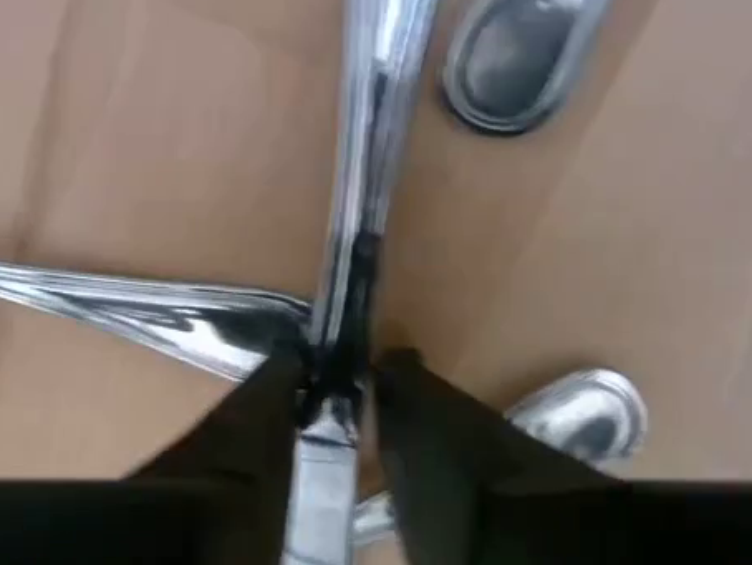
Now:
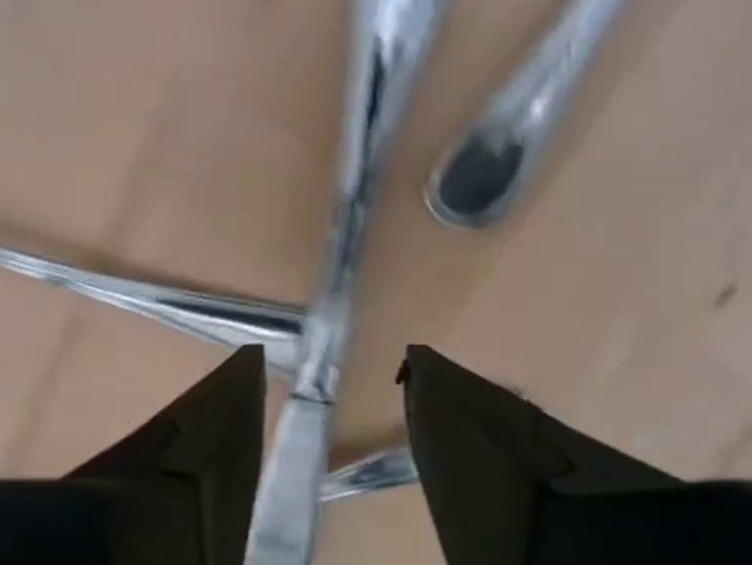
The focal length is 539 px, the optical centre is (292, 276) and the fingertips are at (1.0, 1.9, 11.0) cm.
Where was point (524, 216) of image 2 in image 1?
[595, 106]
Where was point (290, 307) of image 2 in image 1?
[281, 293]
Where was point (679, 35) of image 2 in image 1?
out of view
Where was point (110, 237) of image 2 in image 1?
[22, 217]
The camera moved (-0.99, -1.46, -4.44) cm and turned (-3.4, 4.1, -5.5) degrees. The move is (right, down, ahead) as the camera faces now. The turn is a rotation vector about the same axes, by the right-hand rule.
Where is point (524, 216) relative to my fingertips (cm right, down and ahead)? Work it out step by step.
In image 1: (595, 106)
Lens distortion: small
With the camera's turn undone = (595, 106) rotated by (3.4, -4.1, 5.5) degrees = (567, 105)
Shift in y = 105 − 216 = -111 px
Pixels from centre = 105 − 276 = -171 px
Depth = (focal length × move down − pixels from centre × move ahead) ÷ shift = (539 × (-1.46) − (-171) × (-4.44)) ÷ (-111) = (-786.94 − 759.24) ÷ (-111) = -1546.18 ÷ (-111) = 13.9 cm
Right of the camera = (x − centre x) × depth ÷ focal length = (524 − 292) × 13.9 ÷ 539 = 6.0 cm
Down from the camera = (y − centre y) × depth ÷ focal length = (216 − 276) × 13.9 ÷ 539 = -1.5 cm
Offset = (right, down, depth) − fingertips = (6.0, -1.5, 13.9) − (1.0, 1.9, 11.0) = (5.0, -3.4, 2.9) cm
Between the fingers? no
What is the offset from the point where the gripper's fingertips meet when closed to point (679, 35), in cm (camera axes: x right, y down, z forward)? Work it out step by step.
In image 1: out of view, so can't triangulate
Depth by eye ≈ 11.8 cm
Right of the camera ≈ 8.6 cm
Down from the camera ≈ -5.4 cm
Offset = (right, down, depth) − fingertips = (8.6, -5.4, 11.8) − (1.0, 1.9, 11.0) = (7.6, -7.3, 0.8) cm
Between the fingers? no
